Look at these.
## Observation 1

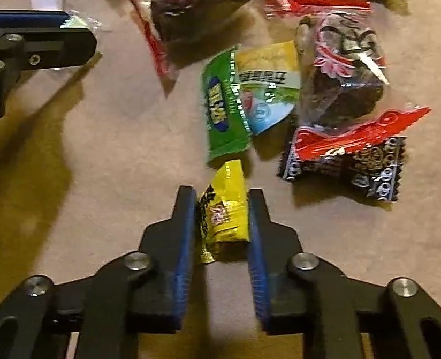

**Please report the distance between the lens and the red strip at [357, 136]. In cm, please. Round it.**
11

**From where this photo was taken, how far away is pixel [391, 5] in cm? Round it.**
14

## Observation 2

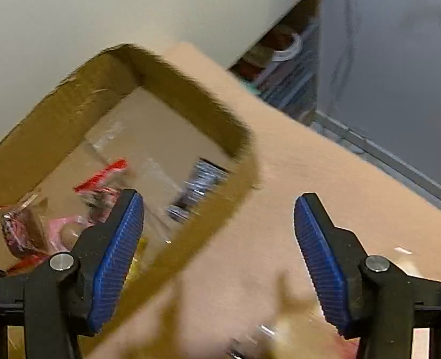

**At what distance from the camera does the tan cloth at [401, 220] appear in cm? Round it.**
22

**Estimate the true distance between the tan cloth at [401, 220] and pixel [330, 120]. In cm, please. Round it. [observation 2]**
80

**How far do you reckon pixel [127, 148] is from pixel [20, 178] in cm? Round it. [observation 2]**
11

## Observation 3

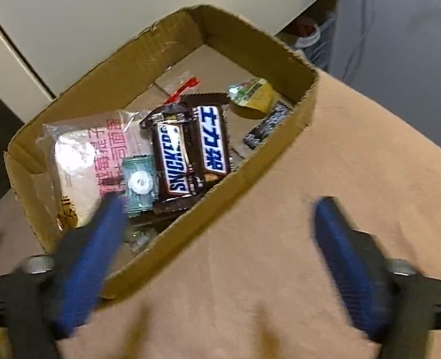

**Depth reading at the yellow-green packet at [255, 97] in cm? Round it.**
30

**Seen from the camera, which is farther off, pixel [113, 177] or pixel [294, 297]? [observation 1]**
pixel [113, 177]

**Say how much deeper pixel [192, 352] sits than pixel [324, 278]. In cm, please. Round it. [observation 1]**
5

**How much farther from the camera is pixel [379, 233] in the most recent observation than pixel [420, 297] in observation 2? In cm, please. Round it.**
19

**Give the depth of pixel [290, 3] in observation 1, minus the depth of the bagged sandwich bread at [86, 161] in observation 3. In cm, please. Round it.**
-11

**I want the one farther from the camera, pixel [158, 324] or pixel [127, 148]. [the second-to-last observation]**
pixel [127, 148]

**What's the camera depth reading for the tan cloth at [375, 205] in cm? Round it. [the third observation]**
27

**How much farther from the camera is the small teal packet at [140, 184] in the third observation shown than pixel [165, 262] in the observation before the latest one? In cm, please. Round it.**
4

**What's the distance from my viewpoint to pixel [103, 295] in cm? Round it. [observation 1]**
7

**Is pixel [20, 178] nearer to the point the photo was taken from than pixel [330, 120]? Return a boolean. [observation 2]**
true

